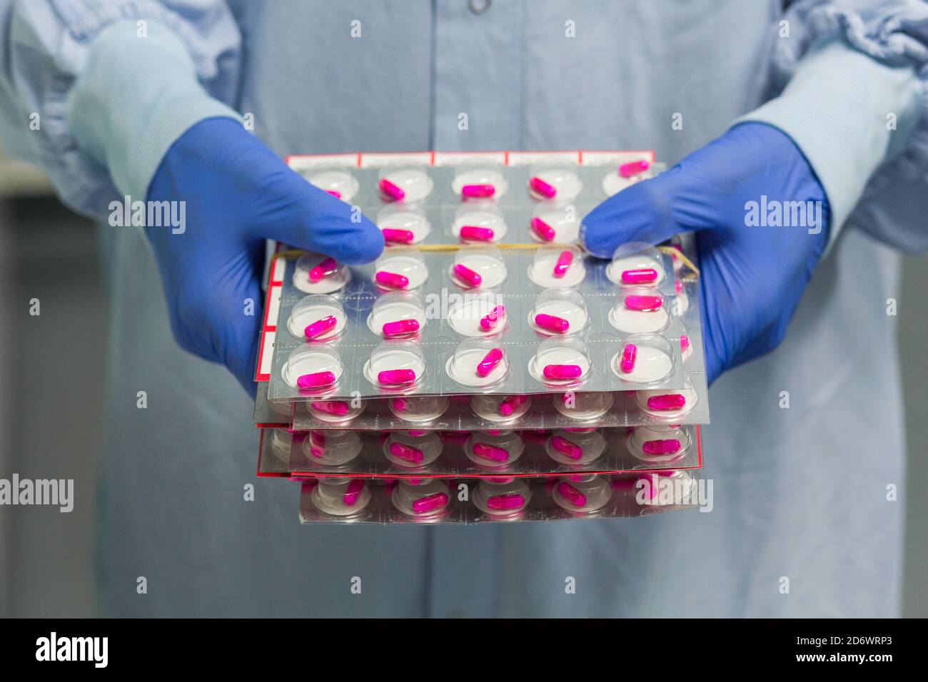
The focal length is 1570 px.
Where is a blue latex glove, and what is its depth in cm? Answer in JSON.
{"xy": [238, 237], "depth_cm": 69.9}
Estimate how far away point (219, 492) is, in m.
0.81
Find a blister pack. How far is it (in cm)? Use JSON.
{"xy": [497, 497], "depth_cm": 65.0}
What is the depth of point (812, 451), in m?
0.80
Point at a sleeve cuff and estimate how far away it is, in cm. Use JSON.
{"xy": [844, 119], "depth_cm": 73.0}
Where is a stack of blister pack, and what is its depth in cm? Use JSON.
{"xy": [481, 348], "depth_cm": 62.5}
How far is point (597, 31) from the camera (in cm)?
75.6
